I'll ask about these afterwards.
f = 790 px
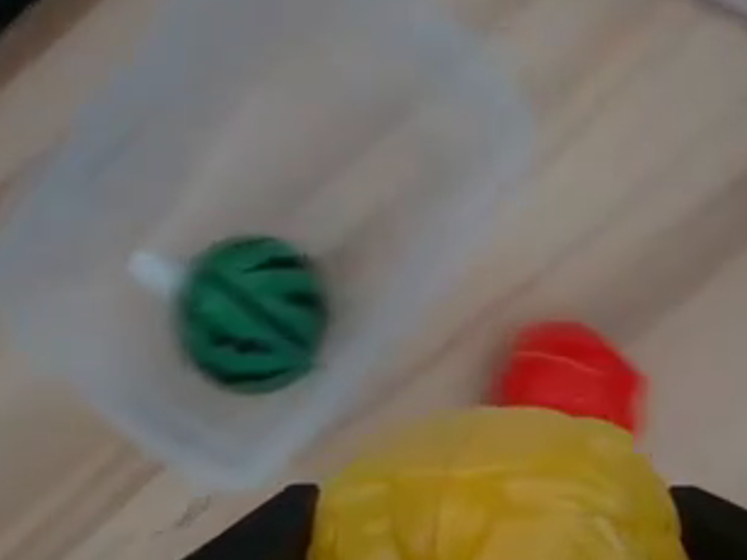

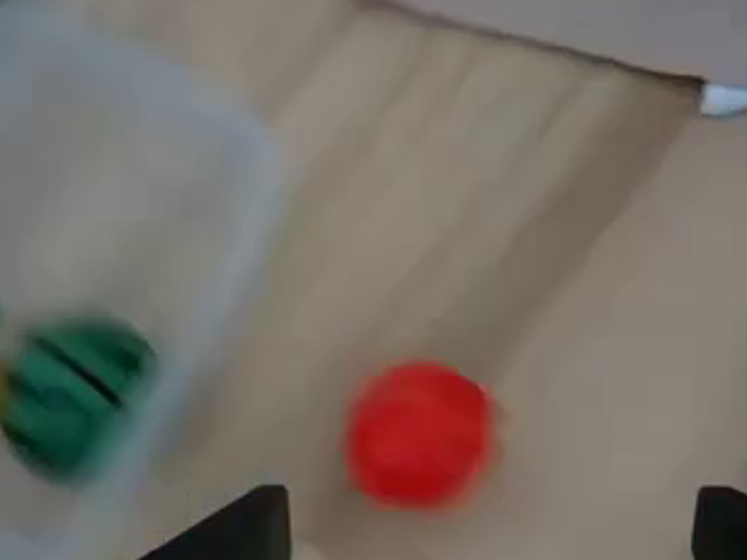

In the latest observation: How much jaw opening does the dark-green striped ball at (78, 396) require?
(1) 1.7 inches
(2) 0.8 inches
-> (1)
